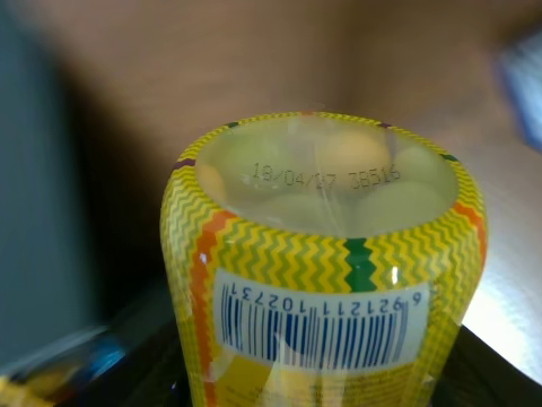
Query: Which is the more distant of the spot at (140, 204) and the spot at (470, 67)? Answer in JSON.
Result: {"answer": "spot at (140, 204)"}
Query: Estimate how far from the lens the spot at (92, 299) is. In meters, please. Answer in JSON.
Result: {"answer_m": 0.182}
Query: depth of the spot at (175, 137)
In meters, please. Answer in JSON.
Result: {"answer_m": 0.220}
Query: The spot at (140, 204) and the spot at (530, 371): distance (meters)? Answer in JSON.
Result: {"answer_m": 0.252}
